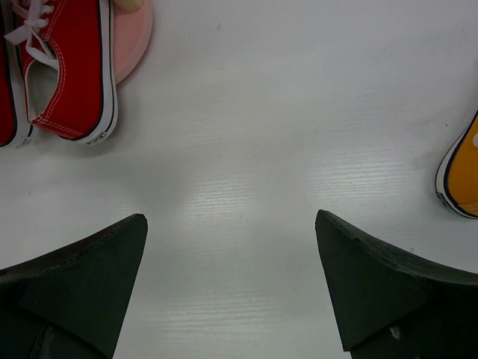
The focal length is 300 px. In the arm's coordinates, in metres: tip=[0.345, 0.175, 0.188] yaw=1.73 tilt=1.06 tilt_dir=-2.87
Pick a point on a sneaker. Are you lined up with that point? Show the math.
Sneaker: pixel (17, 132)
Going straight down, the gripper lands at: (267, 226)
Offset right in the image ≈ -0.253 m
Offset up in the image ≈ 0.099 m
Image right, in the arm's axes = (cos(yaw), sin(yaw)) = (cos(1.73), sin(1.73)) = (-0.159, 0.987)
Image up, in the arm's axes = (-sin(yaw), cos(yaw)) = (-0.987, -0.159)
Move = offset right × image right + offset up × image up = -0.253 × (-0.159, 0.987) + 0.099 × (-0.987, -0.159) = (-0.057, -0.265) m
Target = tip + move = (0.345, 0.175) + (-0.057, -0.265) = (0.288, -0.090) m
Length of the move = √((-0.057)² + (-0.265)²) = 0.271 m
Lined up (within 0.02 m)? 0.271 ≥ 0.02, so no
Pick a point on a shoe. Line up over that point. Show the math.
Shoe: pixel (67, 50)
Going straight down, the gripper lands at: (267, 226)
Offset right in the image ≈ -0.168 m
Offset up in the image ≈ 0.159 m
Image right, in the arm's axes = (cos(yaw), sin(yaw)) = (cos(1.73), sin(1.73)) = (-0.159, 0.987)
Image up, in the arm's axes = (-sin(yaw), cos(yaw)) = (-0.987, -0.159)
Move = offset right × image right + offset up × image up = -0.168 × (-0.159, 0.987) + 0.159 × (-0.987, -0.159) = (-0.130, -0.191) m
Target = tip + move = (0.345, 0.175) + (-0.130, -0.191) = (0.215, -0.016) m
Length of the move = √((-0.130)² + (-0.191)²) = 0.231 m
Lined up before the move (within 0.02 m)? 0.231 ≥ 0.02, so no
